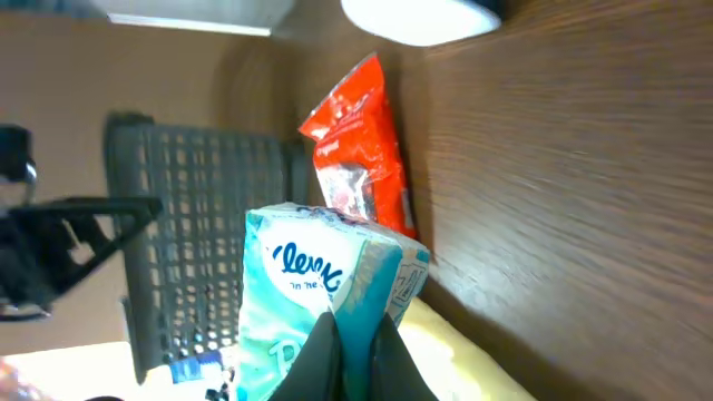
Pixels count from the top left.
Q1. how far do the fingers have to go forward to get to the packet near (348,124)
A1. approx. 20.9 centimeters

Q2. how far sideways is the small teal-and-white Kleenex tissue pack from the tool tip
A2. 0.6 centimeters left

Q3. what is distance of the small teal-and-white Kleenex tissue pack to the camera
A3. approx. 8.9 centimeters

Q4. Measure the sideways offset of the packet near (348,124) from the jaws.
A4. 0.5 centimeters left

